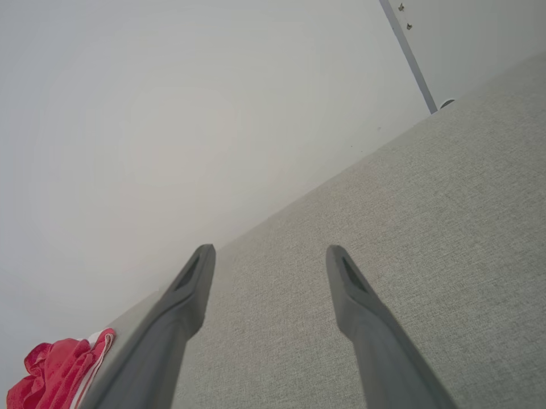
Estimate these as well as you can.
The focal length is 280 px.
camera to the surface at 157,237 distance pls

It's 72.9 cm away.

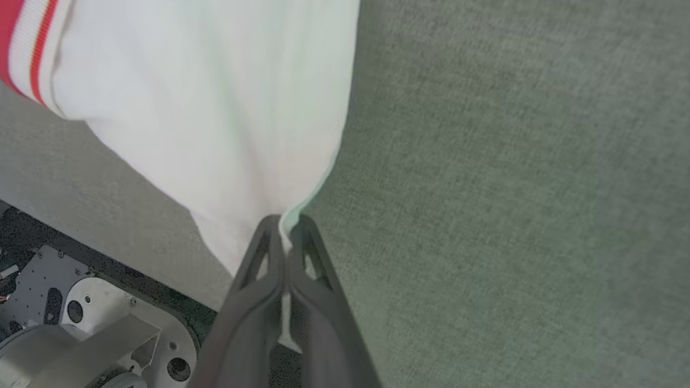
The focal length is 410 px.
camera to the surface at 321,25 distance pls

It's 10.6 cm away.

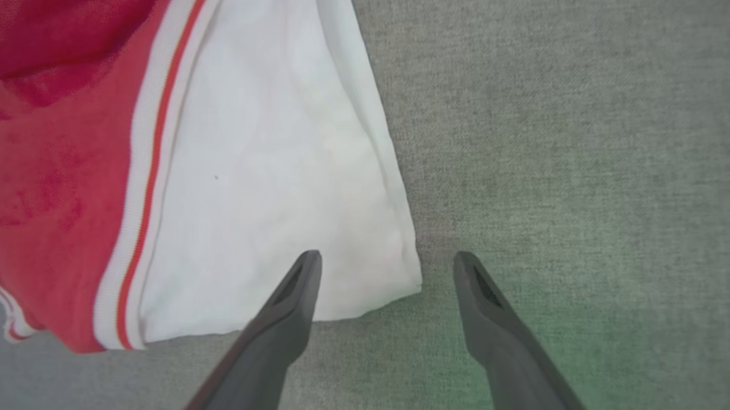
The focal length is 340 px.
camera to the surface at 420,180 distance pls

It's 11.8 cm away.

